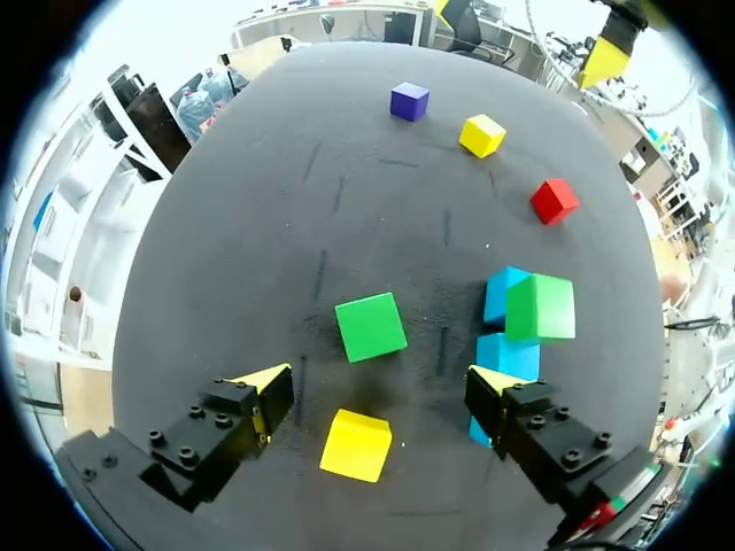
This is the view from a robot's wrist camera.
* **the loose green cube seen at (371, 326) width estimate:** 3.0 cm
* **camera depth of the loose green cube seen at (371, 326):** 11.8 cm
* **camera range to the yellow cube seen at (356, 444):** 9.7 cm
